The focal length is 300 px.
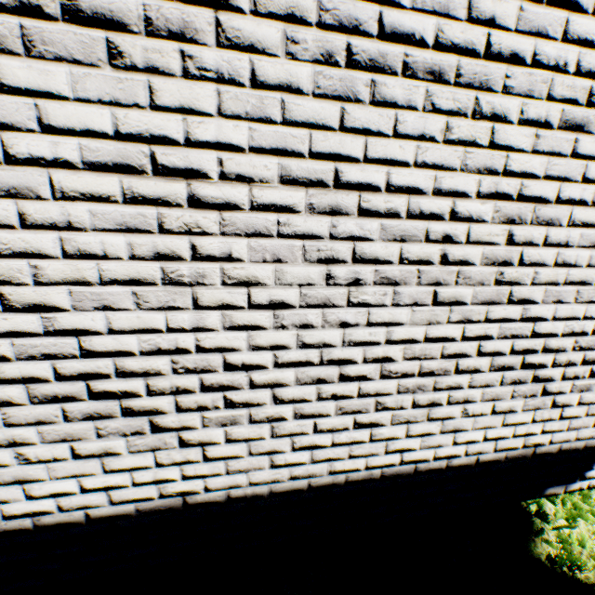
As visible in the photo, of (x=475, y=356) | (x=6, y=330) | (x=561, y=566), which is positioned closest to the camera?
(x=6, y=330)

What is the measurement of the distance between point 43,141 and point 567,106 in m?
2.35

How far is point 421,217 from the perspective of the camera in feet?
4.95

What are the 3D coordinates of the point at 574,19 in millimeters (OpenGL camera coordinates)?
(1260, 1269, -1355)

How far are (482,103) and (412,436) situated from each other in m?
1.93

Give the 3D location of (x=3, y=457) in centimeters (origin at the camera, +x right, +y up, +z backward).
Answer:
(-144, -79, -146)

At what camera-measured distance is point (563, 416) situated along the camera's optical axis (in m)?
2.24

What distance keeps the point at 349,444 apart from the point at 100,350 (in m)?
1.51

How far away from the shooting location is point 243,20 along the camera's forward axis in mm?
1116

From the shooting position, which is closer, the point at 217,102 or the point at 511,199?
the point at 217,102

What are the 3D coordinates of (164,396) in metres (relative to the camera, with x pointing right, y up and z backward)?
(-0.69, -0.51, -1.53)

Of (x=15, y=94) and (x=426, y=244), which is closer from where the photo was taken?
(x=15, y=94)

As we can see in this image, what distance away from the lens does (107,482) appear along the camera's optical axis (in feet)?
5.32

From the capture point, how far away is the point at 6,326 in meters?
1.28

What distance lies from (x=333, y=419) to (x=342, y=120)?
1.59 metres

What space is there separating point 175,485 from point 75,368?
89cm

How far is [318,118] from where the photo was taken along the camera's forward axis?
4.17 feet

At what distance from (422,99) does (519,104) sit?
0.51 m

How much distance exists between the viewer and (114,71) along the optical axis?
1.09 metres

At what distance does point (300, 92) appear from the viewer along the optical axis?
4.03ft

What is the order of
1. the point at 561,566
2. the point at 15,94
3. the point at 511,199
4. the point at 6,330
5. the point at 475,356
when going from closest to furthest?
the point at 15,94 < the point at 6,330 < the point at 511,199 < the point at 475,356 < the point at 561,566

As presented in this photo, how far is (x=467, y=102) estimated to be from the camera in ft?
4.51

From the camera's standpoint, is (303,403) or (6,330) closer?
(6,330)
